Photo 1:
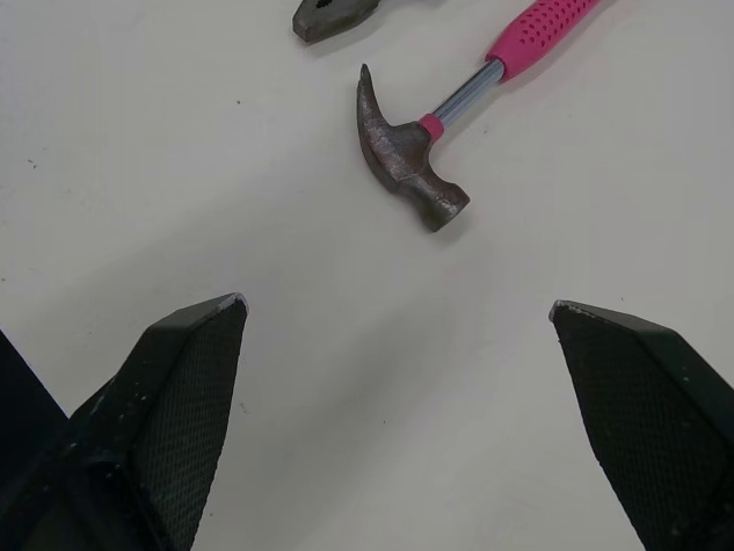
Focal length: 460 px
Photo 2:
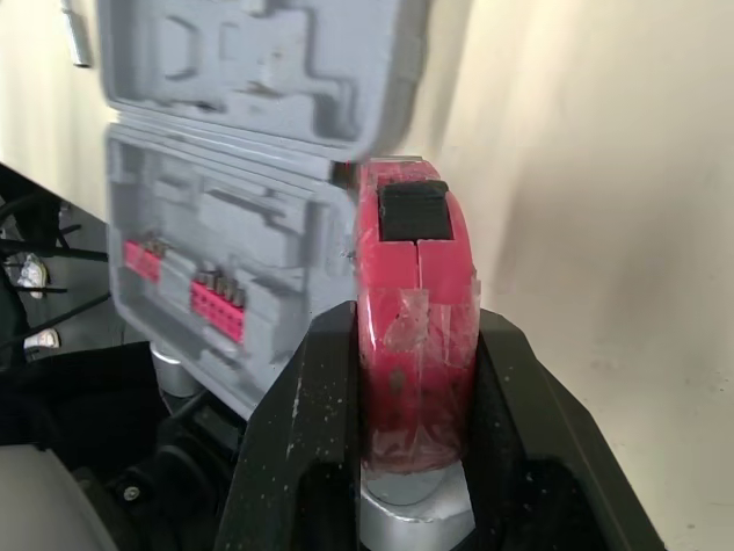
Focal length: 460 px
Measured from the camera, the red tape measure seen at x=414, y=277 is 6.7 centimeters away.
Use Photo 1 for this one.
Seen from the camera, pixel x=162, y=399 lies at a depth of 6.1 centimeters.
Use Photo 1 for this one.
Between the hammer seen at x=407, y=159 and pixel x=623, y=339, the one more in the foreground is pixel x=623, y=339.
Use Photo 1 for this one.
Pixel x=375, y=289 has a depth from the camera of 18.0 centimeters.
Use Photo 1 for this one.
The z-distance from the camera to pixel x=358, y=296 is 17.8 centimeters.
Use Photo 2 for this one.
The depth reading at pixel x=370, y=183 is 8.4 centimeters.
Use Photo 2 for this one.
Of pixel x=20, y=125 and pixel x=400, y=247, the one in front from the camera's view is pixel x=400, y=247.
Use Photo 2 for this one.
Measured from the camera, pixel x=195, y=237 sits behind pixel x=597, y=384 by 11.0 centimeters.
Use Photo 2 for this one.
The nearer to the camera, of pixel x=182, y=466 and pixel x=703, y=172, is pixel x=703, y=172.
